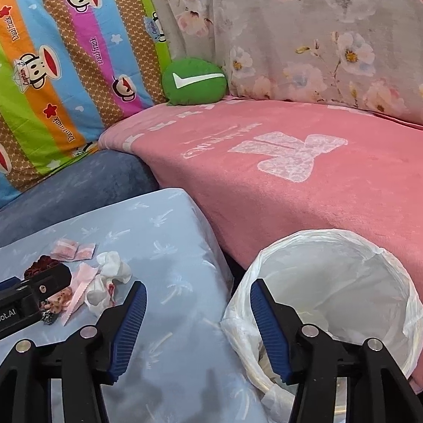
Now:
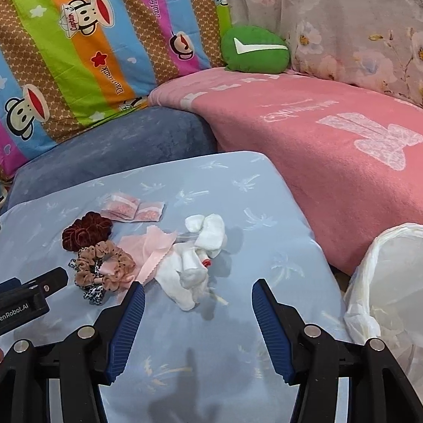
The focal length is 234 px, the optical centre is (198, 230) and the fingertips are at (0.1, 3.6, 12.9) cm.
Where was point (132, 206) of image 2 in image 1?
[72, 249]
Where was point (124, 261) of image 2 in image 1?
[64, 291]
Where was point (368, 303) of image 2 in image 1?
[243, 308]
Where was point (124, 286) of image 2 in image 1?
[64, 309]
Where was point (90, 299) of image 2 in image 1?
[43, 320]
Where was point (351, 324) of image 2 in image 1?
[224, 327]
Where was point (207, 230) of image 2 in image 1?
[108, 263]
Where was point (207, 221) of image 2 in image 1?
[108, 256]
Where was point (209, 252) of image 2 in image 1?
[111, 278]
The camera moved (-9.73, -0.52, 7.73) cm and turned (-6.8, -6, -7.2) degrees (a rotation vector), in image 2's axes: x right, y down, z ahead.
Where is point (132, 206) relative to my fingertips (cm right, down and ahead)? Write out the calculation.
Match in image 1: (72, 249)
Lens distortion: too large to triangulate
Estimated depth ≈ 34.5 cm
Right of the camera ≈ -10.0 cm
Down from the camera ≈ -3.6 cm
From the fingertips = (right, down, depth) − fingertips = (-10.0, -3.6, 34.5) − (0.1, 3.6, 12.9) = (-10.1, -7.2, 21.6) cm
Is that point where the fingertips would close? no
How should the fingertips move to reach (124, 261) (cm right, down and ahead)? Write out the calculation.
Match in image 1: (64, 291)
Lens distortion: too large to triangulate
Estimated depth ≈ 26.4 cm
Right of the camera ≈ -8.6 cm
Down from the camera ≈ 3.7 cm
From the fingertips = (right, down, depth) − fingertips = (-8.6, 3.7, 26.4) − (0.1, 3.6, 12.9) = (-8.7, 0.1, 13.5) cm
Is that point where the fingertips would close? no
